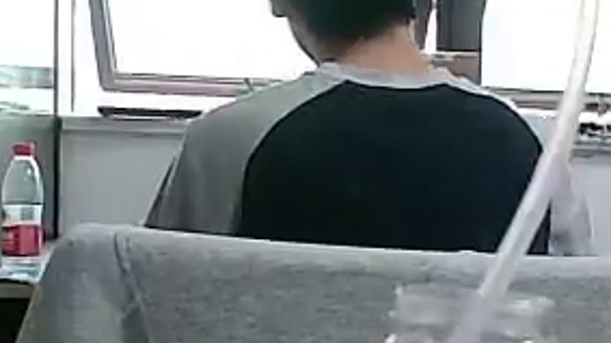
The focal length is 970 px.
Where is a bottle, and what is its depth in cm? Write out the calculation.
Pixel: (22, 190)
Endpoints: (21, 143), (21, 262)
Apparent span = 262 - 143 = 119 px
Actual span ≈ 17.3 cm
Distance from the camera = focal length × actual span / apparent span = 970 × 17.3 / 119 = 141.0 cm
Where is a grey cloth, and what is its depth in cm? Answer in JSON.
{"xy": [160, 339], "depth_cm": 49.6}
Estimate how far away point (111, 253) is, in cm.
49.5
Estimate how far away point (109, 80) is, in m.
2.07
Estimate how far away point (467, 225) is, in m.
0.84
